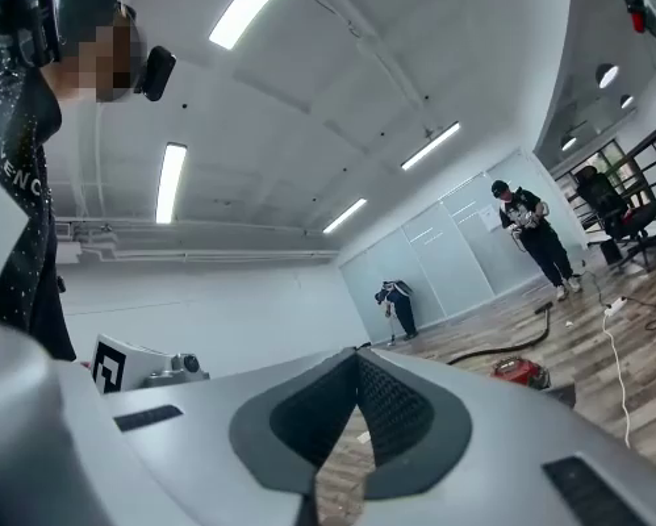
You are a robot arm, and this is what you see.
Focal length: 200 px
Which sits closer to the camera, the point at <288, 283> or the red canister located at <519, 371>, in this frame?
the red canister located at <519, 371>
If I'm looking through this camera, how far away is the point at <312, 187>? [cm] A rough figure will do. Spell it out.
four hundred forty centimetres
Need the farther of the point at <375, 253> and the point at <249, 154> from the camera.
the point at <375, 253>
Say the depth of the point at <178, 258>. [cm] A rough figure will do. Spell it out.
three hundred one centimetres
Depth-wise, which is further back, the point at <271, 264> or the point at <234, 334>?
the point at <271, 264>
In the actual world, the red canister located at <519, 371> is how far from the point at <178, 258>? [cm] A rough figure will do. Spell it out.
four hundred sixteen centimetres
